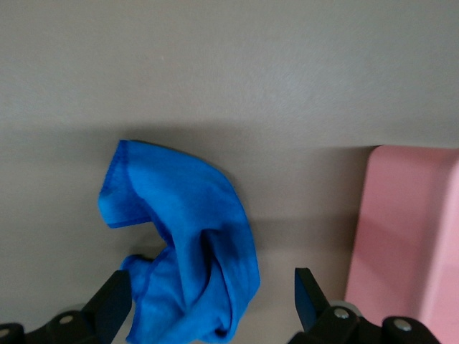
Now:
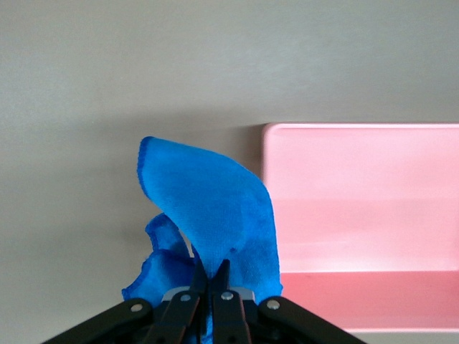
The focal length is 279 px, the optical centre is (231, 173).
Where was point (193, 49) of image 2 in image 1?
[279, 25]
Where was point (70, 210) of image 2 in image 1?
[56, 258]
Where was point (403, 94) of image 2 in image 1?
out of view
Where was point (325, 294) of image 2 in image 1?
out of view
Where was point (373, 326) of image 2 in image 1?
out of view
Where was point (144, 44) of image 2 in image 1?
[204, 12]
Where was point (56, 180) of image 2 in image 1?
[39, 211]
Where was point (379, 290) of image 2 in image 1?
out of view
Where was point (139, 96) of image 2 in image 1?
[186, 91]
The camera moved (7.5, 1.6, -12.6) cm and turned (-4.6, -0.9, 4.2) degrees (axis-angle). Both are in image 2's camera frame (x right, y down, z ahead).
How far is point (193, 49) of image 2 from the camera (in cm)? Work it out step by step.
Match in image 1: (279, 25)
Lens distortion: small
Corrected for the turn = (279, 25) rotated by (4.6, 0.9, -4.2) degrees = (274, -9)
Disparity in x = 274 − 193 = 81 px
Pixels from centre = 274 − 231 = 43 px
Depth = (focal length × move right − pixels from centre × move ahead) / disparity = (279 × 7.5 − 43 × (-12.6)) / 81 = (2092.5 − (-541.8)) / 81 = 2634.3 / 81 = 32.5 cm
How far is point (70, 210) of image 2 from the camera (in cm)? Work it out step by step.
Match in image 1: (56, 258)
Lens distortion: small
Corrected for the turn = (56, 258) rotated by (4.6, 0.9, -4.2) degrees = (72, 245)
Disparity in y = 245 − 210 = 35 px
Pixels from centre = 245 − 173 = 72 px
Depth = (focal length × move down − pixels from centre × move ahead) / disparity = (279 × 1.6 − 72 × (-12.6)) / 35 = (446.4 − (-907.2)) / 35 = 1353.6 / 35 = 38.7 cm
